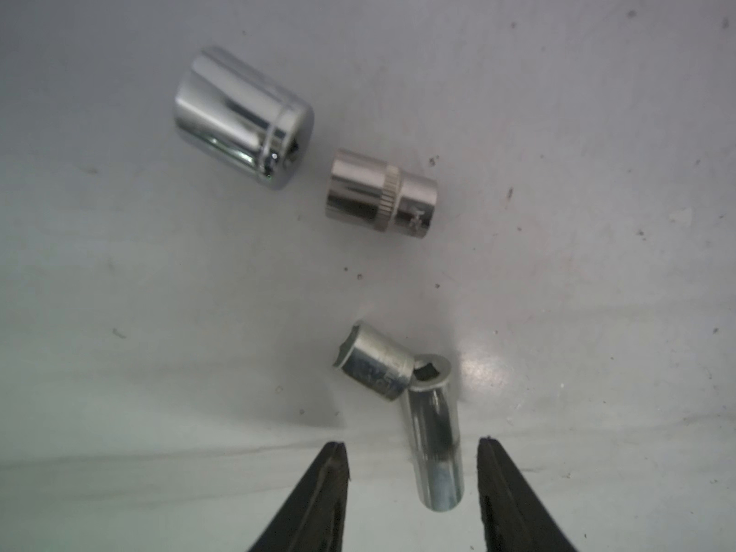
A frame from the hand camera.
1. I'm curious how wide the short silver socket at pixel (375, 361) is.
1.5 cm
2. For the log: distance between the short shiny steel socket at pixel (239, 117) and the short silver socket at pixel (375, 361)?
6.5 cm
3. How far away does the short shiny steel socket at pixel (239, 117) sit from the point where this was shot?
6.4 cm
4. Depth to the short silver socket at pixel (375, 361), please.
9.0 cm
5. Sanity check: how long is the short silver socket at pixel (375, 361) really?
2.2 cm
